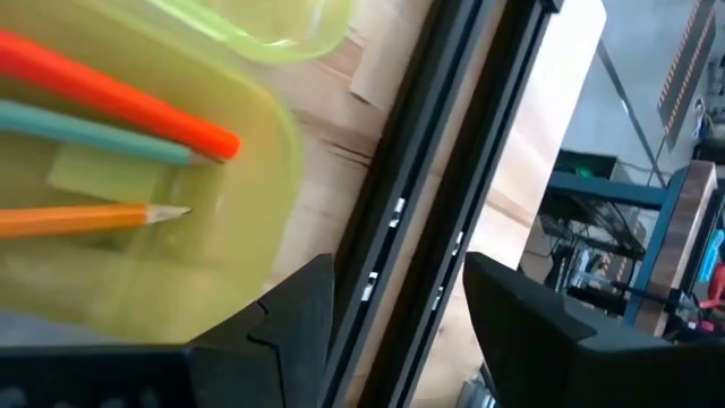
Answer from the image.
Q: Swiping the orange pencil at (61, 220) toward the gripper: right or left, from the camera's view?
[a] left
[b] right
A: [b] right
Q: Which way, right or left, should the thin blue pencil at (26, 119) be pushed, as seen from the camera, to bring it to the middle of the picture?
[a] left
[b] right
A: [b] right
